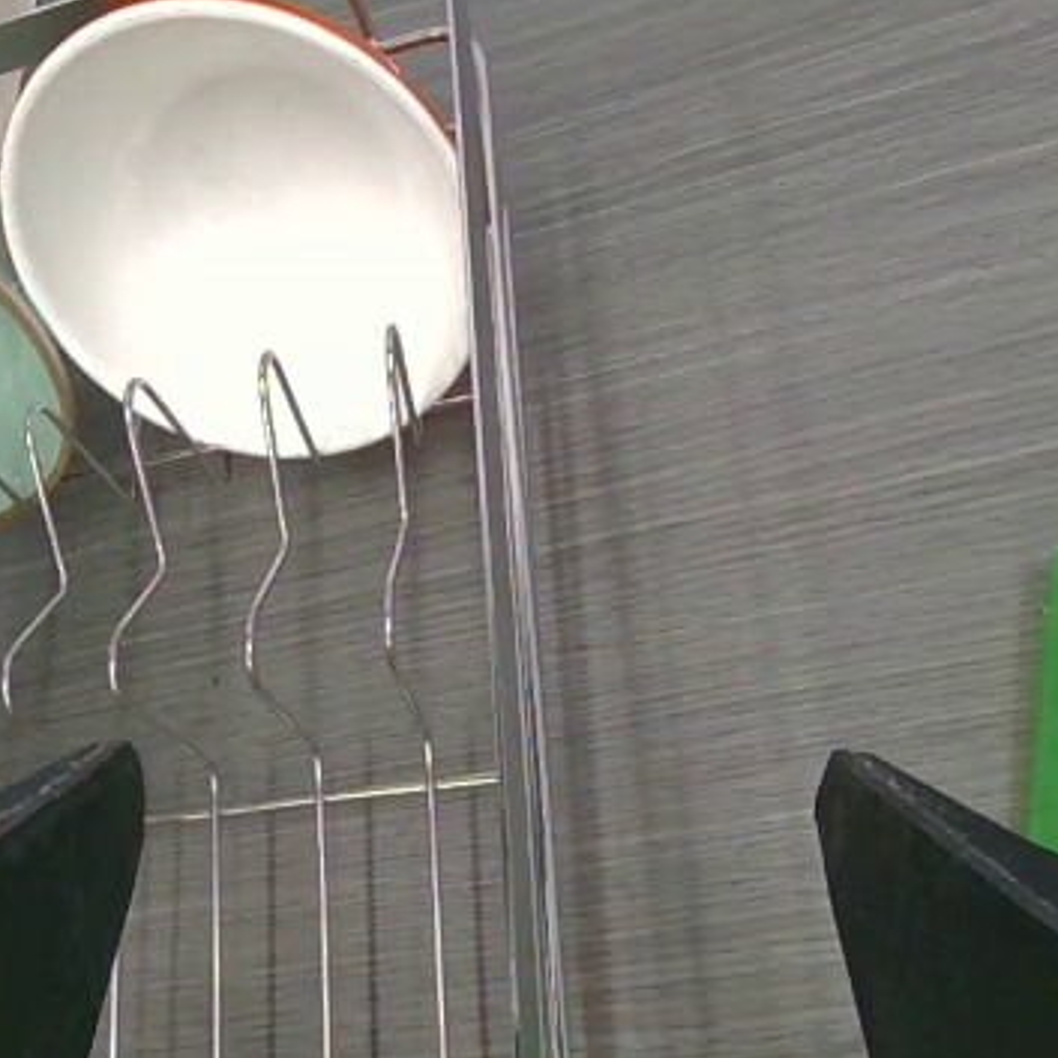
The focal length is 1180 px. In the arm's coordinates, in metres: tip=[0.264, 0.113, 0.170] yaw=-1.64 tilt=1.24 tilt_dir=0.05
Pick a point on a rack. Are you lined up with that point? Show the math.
Rack: pixel (376, 783)
Going straight down, the gripper lands at: (688, 920)
Error right in the image ≈ -0.084 m
Error up in the image ≈ 0.039 m
Image right, in the arm's axes = (cos(yaw), sin(yaw)) = (cos(-1.64), sin(-1.64)) = (-0.069, -0.998)
Image up, in the arm's axes = (-sin(yaw), cos(yaw)) = (0.998, -0.069)
Move = error right * image right + error up * image up = -0.084 * (-0.069, -0.998) + 0.039 * (0.998, -0.069) = (0.045, 0.081) m
New position = tip + move = (0.264, 0.113) + (0.045, 0.081) = (0.309, 0.194) m
Length of the move = sqrt(0.045^2 + 0.081^2) = 0.093 m
Lined up (within 0.02 m)? 0.093 >= 0.02, so no
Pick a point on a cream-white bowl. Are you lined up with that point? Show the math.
Cream-white bowl: pixel (229, 184)
Going straight down, the gripper lands at: (688, 920)
Error right in the image ≈ -0.085 m
Error up in the image ≈ 0.164 m
Image right, in the arm's axes = (cos(yaw), sin(yaw)) = (cos(-1.64), sin(-1.64)) = (-0.069, -0.998)
Image up, in the arm's axes = (-sin(yaw), cos(yaw)) = (0.998, -0.069)
Move = error right * image right + error up * image up = -0.085 * (-0.069, -0.998) + 0.164 * (0.998, -0.069) = (0.170, 0.074) m
New position = tip + move = (0.264, 0.113) + (0.170, 0.074) = (0.434, 0.187) m
Length of the move = sqrt(0.170^2 + 0.074^2) = 0.185 m
Lined up (within 0.02 m)? 0.185 >= 0.02, so no
